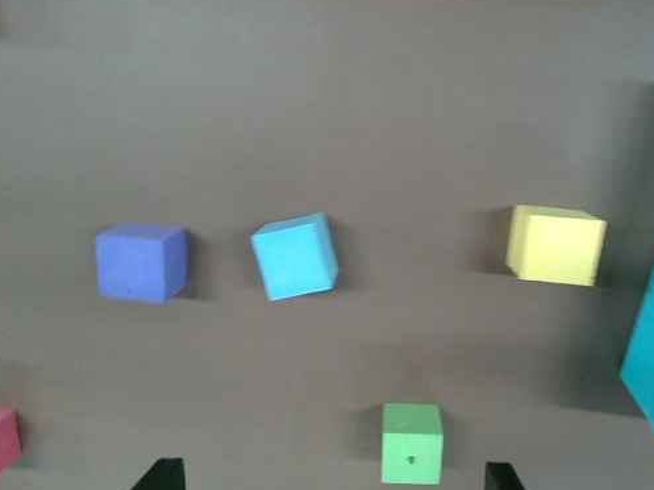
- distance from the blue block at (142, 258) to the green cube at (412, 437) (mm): 311
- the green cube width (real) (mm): 60
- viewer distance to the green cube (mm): 513
